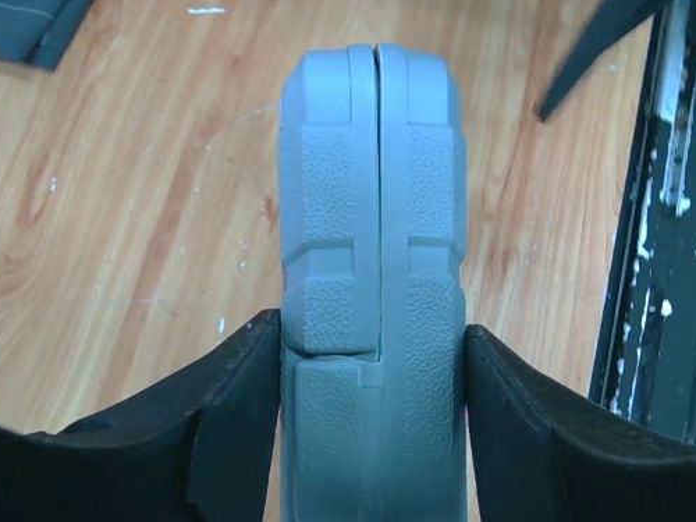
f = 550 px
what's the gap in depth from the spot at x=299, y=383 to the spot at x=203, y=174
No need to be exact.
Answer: The gap is 22 cm.
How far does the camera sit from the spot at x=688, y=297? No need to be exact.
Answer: Roughly 29 cm.
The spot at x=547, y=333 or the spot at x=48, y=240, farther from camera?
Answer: The spot at x=48, y=240 is the farther one.
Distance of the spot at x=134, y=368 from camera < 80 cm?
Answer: Yes.
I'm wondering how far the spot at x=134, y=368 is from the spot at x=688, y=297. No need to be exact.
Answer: Roughly 32 cm.
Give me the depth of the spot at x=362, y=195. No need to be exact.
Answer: Somewhere near 13 cm.
